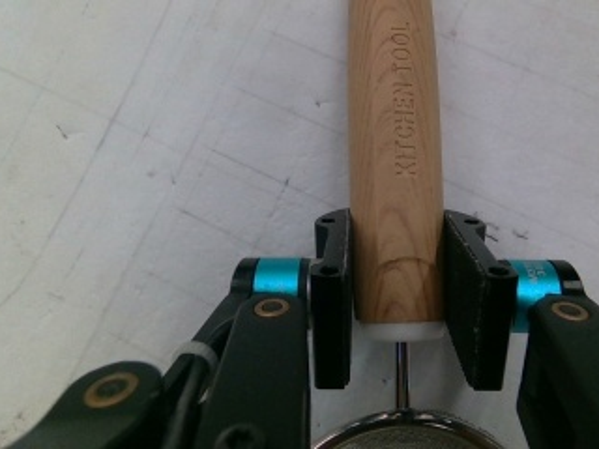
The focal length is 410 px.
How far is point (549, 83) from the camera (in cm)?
11.4
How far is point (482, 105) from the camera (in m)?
0.114
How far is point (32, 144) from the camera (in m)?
0.120
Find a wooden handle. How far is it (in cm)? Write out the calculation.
Location: (394, 107)
Opposite edges: (350, 162), (439, 160)
Span in pixels = √((439 - 350)² + (162 - 160)²) = 89 px
Actual span ≈ 2.0 cm
Distance = focal length · actual span / span in pixels = 410 · 2.0 / 89 = 9.2 cm
